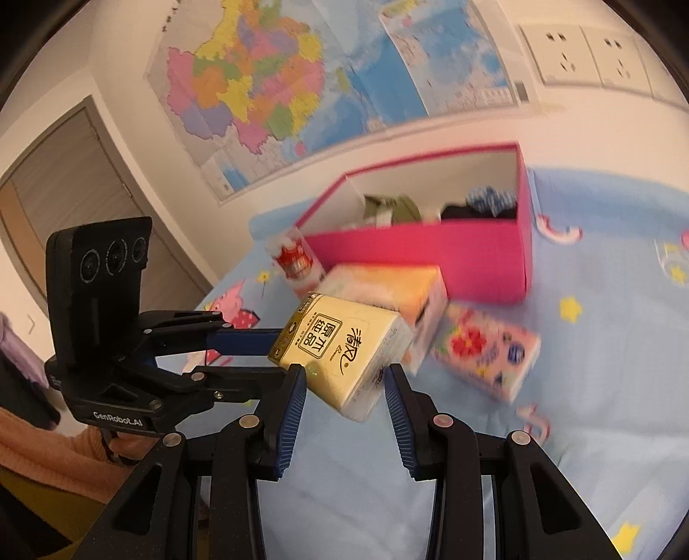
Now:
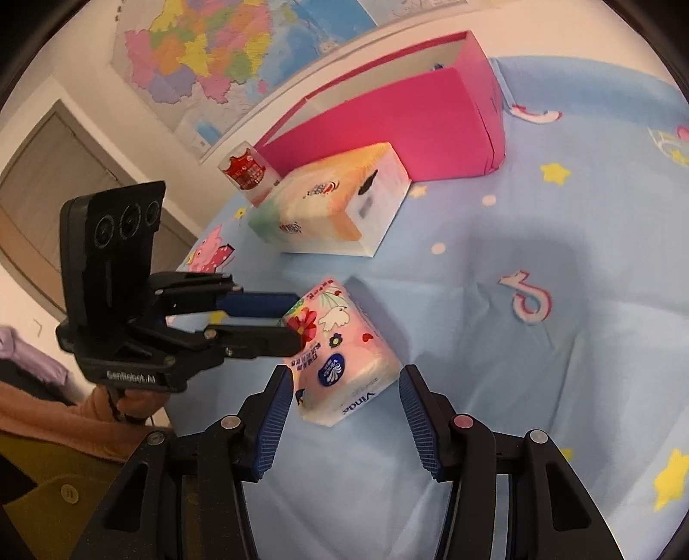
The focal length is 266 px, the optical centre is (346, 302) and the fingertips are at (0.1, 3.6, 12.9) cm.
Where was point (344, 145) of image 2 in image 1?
[394, 257]
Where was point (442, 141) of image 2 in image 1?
[486, 275]
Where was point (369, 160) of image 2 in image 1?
[423, 287]
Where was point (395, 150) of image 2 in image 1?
[441, 273]
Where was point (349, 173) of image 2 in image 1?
[407, 301]
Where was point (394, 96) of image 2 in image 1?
[457, 233]
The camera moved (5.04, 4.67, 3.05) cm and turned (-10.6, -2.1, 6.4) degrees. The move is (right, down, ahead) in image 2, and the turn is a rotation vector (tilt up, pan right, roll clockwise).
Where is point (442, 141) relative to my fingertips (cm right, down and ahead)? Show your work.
In image 1: (486, 275)
Lens distortion: too large to triangulate
Estimated depth ≈ 16.2 cm
Right of the camera ≈ 7.2 cm
Down from the camera ≈ -12.1 cm
From the fingertips = (right, down, depth) - fingertips = (7.2, -12.1, 16.2) - (0.1, 3.6, 12.9) = (7.1, -15.7, 3.3) cm
Would the fingertips close on that exact spot? no
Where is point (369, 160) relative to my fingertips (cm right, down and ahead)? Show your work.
In image 1: (423, 287)
Lens distortion: too large to triangulate
Estimated depth ≈ 17.5 cm
Right of the camera ≈ 1.7 cm
Down from the camera ≈ -10.5 cm
From the fingertips = (right, down, depth) - fingertips = (1.7, -10.5, 17.5) - (0.1, 3.6, 12.9) = (1.6, -14.1, 4.6) cm
Would the fingertips close on that exact spot? no
